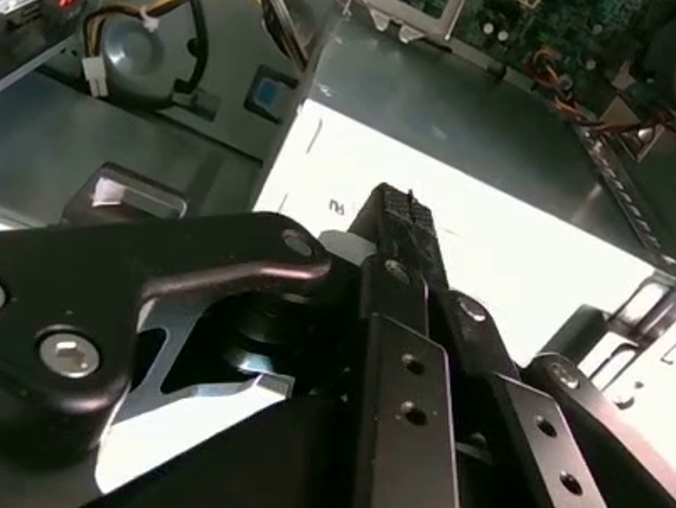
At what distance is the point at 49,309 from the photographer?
0.253 ft

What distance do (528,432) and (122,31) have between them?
1.033 feet

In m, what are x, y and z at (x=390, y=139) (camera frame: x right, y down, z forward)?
(0.016, -0.035, 0.203)

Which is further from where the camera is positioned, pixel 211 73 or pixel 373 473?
pixel 211 73

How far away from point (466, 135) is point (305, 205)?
66 millimetres

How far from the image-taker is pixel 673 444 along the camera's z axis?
0.484 metres

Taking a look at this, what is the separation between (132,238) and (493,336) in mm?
66

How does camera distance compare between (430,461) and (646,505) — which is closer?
(430,461)

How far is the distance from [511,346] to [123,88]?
239mm

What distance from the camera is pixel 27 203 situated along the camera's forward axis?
269 millimetres

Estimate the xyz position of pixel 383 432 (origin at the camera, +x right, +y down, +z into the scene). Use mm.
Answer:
(5, 21, 77)

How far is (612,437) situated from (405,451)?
0.047 meters

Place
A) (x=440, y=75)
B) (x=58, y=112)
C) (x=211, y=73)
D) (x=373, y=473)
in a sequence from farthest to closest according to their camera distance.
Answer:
(x=211, y=73) > (x=58, y=112) > (x=440, y=75) > (x=373, y=473)

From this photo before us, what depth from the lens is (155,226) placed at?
0.102 metres

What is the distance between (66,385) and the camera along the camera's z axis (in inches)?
2.73

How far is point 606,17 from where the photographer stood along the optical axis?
31.0 centimetres

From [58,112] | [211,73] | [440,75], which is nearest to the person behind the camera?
[440,75]

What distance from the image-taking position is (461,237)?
218mm

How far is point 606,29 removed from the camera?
0.312 m

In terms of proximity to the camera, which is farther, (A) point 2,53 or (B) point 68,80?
(B) point 68,80

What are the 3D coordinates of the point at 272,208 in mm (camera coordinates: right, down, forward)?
(-21, -15, 217)

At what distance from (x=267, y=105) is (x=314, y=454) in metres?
0.293

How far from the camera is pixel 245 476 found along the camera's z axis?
0.073 metres
